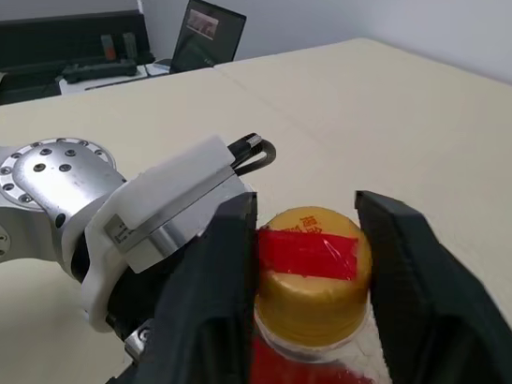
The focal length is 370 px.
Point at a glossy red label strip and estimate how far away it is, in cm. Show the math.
Position in the image: (287, 252)
Endpoints: (260, 249), (355, 258)
Size in the image = √((355 - 260)² + (258 - 249)²) = 95 px
Real size ≈ 2.2 cm
Distance from the camera = focal length × real size / size in the image = 370 × 2.2 / 95 = 8.6 cm
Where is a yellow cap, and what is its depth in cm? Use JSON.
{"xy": [310, 311], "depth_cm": 8.0}
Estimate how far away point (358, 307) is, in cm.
8.3
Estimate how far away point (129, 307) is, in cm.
15.3
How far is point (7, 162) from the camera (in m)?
0.202
